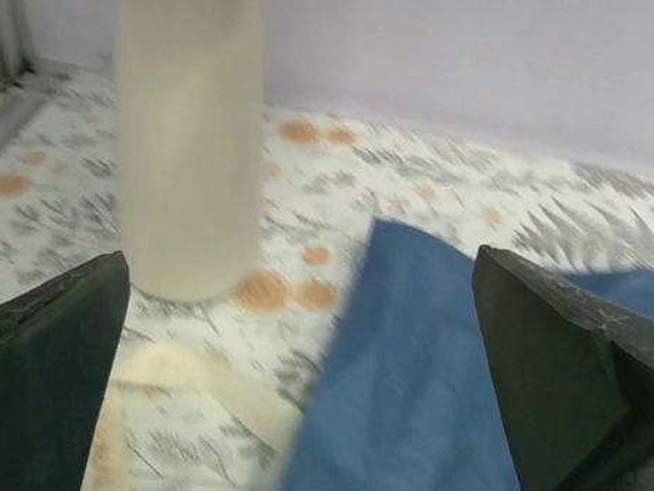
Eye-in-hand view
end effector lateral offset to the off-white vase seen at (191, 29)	2.2 inches to the left
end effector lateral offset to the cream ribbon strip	3.3 inches to the left
